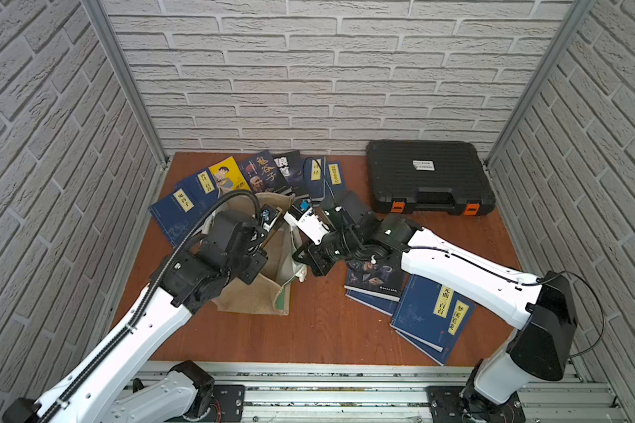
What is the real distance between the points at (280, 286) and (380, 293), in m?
0.327
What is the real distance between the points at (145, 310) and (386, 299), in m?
0.622
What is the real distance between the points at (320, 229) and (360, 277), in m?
0.318
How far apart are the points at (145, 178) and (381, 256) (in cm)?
92.3
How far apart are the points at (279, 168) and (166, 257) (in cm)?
69.7
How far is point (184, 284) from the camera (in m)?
0.471
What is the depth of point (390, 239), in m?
0.544
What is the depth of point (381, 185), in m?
1.082
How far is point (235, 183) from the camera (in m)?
1.119
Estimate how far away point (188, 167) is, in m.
1.224
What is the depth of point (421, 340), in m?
0.828
